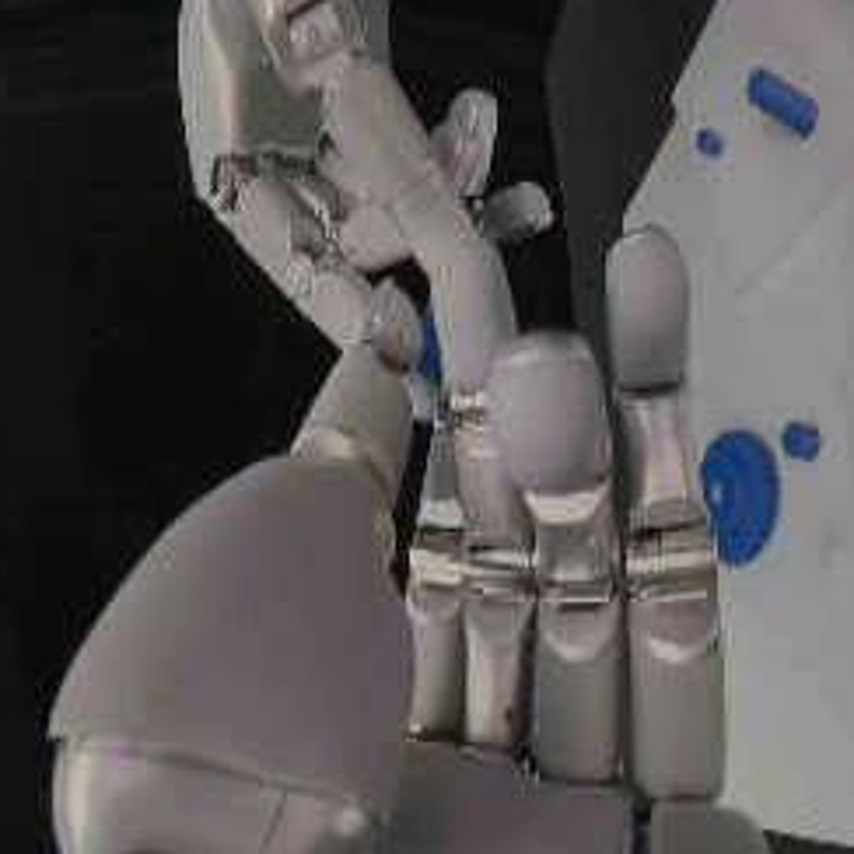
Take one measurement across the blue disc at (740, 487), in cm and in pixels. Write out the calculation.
Physical size: about 5.5 cm
Edge pixels: (729, 431), (755, 558)
Size in pixels = sqrt((755 - 729)^2 + (558 - 431)^2) = 130 px
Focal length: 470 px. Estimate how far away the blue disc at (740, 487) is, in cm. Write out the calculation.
Depth = focal length * physical size / size in pixels = 470 * 5.5 / 130 = 19.9 cm
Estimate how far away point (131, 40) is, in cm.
77.5
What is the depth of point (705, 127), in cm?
22.6
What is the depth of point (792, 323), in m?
0.18
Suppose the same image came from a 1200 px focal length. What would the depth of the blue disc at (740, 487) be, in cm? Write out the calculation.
Depth = focal length * physical size / size in pixels = 1200 * 5.5 / 130 = 50.8 cm
